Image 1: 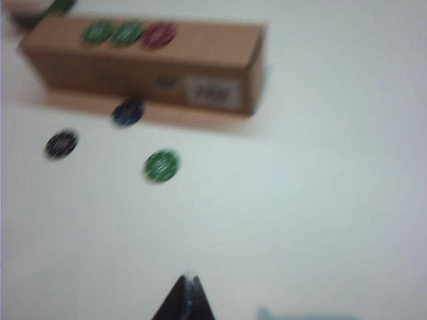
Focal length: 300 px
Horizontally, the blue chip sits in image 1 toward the left.
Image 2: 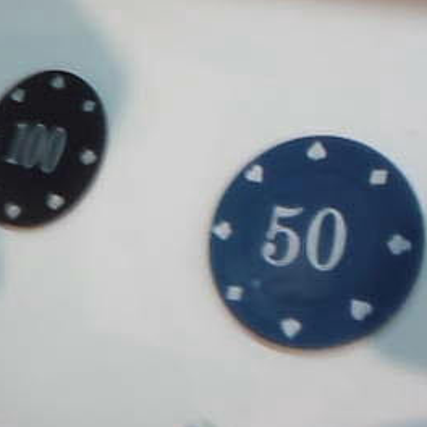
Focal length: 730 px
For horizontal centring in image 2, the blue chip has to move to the left.
